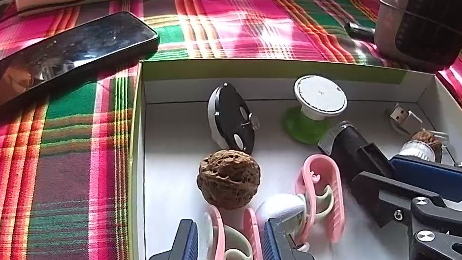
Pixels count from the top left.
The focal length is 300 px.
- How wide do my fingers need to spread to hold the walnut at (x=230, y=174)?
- About 3 cm
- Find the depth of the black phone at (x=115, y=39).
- About 23 cm
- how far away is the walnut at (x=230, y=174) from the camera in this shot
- About 14 cm
